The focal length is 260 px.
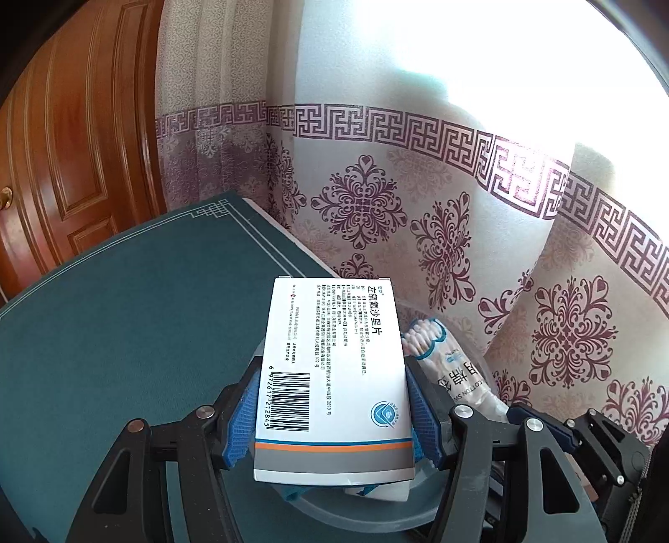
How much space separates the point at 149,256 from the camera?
337 millimetres

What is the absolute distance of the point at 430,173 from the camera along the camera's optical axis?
26.4cm

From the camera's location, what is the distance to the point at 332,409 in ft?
0.314

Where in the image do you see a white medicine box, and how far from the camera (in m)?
(335,376), 0.103 m

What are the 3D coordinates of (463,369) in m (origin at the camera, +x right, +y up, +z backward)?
(0.097, -0.059, -0.174)

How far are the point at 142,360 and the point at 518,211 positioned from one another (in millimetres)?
376

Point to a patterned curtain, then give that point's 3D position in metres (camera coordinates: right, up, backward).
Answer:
[439,188], at (0.119, 0.121, -0.262)

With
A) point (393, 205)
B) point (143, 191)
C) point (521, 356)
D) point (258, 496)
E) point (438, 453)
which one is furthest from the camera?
point (143, 191)

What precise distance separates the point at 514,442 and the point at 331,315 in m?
0.096

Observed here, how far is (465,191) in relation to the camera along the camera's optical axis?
0.746 feet

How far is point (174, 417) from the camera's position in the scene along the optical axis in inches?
7.21

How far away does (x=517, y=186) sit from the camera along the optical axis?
139mm

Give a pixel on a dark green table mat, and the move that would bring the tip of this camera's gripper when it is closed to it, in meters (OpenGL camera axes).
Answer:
(126, 313), offset (-0.275, 0.008, -0.123)

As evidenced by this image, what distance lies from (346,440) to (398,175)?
313mm

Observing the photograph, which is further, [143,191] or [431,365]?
[143,191]

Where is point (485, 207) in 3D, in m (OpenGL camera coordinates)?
(0.124, 0.071, -0.179)

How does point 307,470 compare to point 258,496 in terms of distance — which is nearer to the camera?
point 307,470

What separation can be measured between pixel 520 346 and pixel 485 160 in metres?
0.231

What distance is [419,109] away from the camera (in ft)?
0.771

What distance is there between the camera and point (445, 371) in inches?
7.01

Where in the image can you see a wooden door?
(75, 138)
